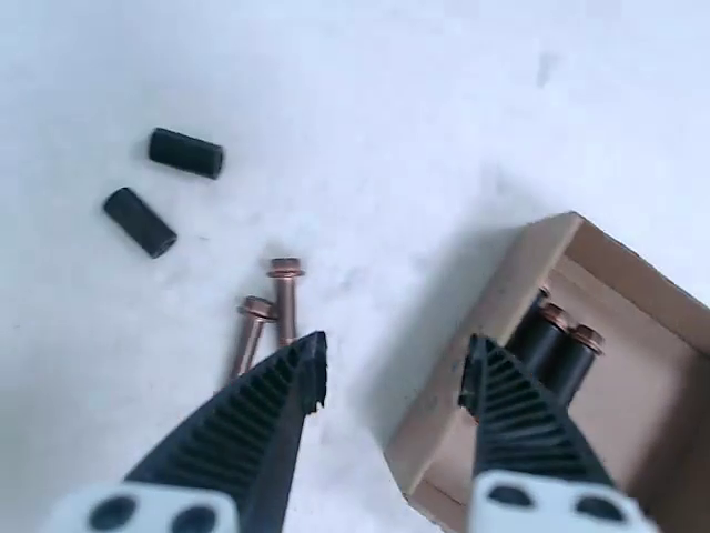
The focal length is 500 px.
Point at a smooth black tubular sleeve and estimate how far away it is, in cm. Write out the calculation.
Position in the image: (129, 211)
Edge pixels: (127, 234), (151, 210)
Size in pixels = √((151 − 127)² + (234 − 210)²) = 34 px
Real size ≈ 1.6 cm
Depth = focal length × real size ÷ size in pixels = 500 × 1.6 ÷ 34 = 23.5 cm
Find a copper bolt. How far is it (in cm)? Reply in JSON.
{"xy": [284, 271], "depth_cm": 24.7}
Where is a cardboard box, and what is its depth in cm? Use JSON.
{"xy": [639, 405], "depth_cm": 28.2}
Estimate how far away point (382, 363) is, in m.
0.266
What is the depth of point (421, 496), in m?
0.240
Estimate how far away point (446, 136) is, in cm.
27.4
